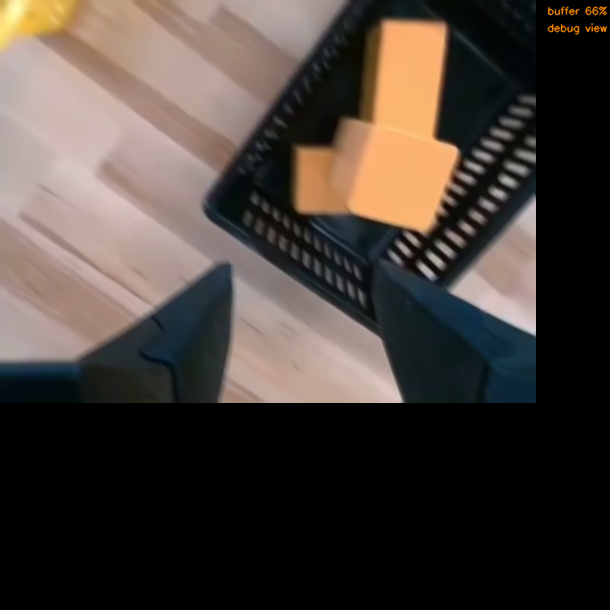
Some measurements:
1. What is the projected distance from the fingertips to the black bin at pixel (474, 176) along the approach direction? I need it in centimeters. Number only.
10
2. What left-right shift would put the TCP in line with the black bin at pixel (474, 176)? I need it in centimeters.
right 9
